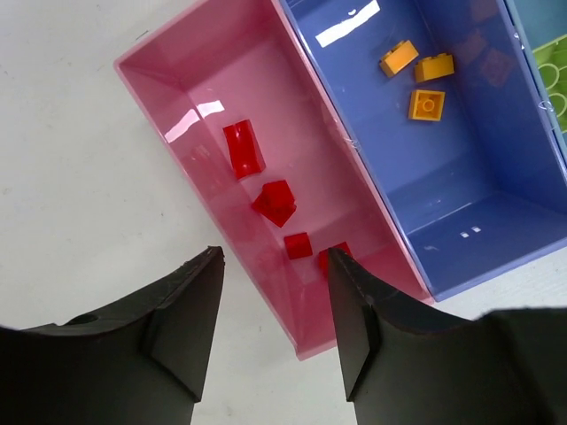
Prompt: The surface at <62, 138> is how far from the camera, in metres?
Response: 0.234

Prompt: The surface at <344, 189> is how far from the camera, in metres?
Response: 0.226

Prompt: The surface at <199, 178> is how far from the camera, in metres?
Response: 0.169

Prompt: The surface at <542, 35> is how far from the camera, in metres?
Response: 0.191

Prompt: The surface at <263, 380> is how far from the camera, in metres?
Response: 0.276

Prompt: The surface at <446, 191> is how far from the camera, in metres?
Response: 0.221

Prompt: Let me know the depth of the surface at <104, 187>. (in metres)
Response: 0.241

